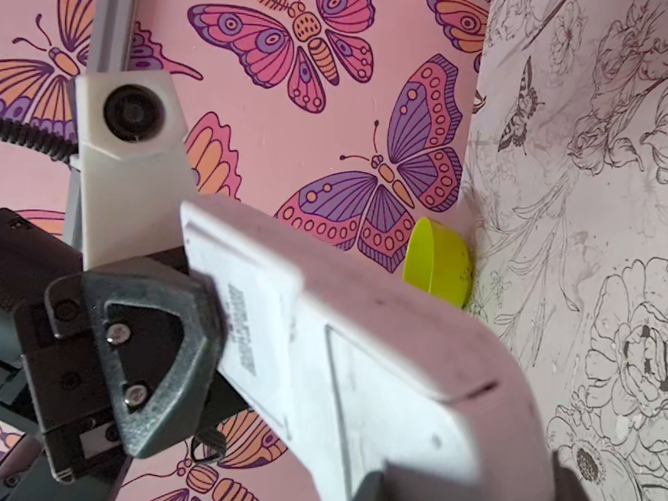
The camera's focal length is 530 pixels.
| distance from camera to the battery cover at <412, 360> | 3.3 inches |
| 3D dist the spot at pixel <108, 294> to the battery cover at <412, 360> | 6.1 inches |
| camera depth of the spot at pixel <158, 12> | 24.3 inches |
| the spot at pixel <556, 89> vs the spot at pixel <108, 294> closest | the spot at pixel <108, 294> |
| depth at the spot at pixel <565, 164> | 14.4 inches |
| the spot at pixel <635, 180> observed depth | 11.1 inches |
